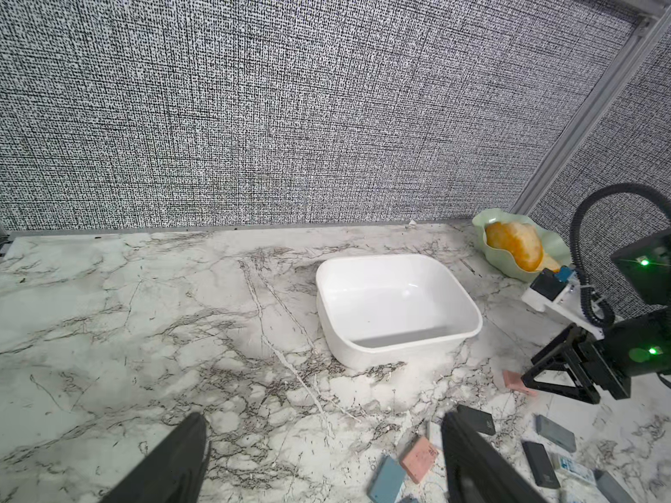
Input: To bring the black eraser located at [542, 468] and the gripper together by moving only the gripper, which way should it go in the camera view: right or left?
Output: right
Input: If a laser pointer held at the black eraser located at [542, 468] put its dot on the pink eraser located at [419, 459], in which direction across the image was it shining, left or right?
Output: left
